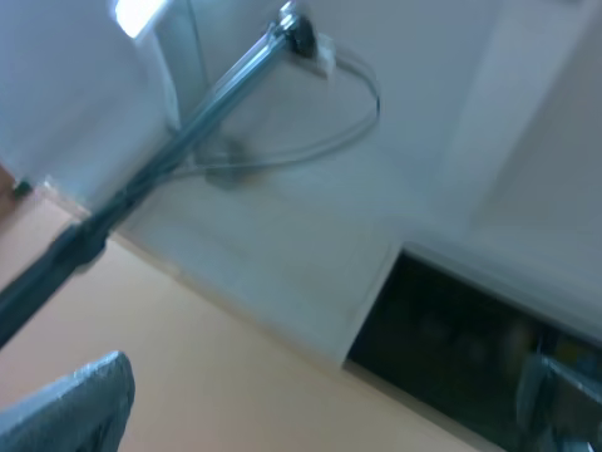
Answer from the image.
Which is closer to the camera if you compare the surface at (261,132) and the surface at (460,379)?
The surface at (460,379).
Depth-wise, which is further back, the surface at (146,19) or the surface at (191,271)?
The surface at (191,271).
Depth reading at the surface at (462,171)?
2.08 meters.
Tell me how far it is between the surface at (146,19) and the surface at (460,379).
2.72 meters.
